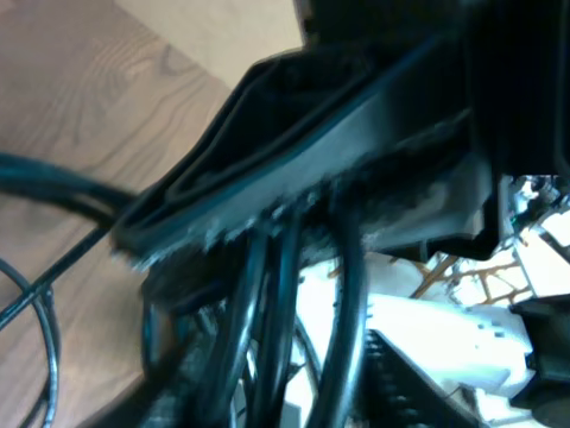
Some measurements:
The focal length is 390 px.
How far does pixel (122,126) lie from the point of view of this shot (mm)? Looks like 557 mm.
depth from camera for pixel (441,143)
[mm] Its depth is about 88 mm.
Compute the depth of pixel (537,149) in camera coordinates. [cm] 9 cm or so.
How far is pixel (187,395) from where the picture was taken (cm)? Pixel (187,395) sits about 7 cm away.
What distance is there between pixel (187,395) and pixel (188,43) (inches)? I'd say 31 in.
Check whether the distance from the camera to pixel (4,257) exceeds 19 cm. yep
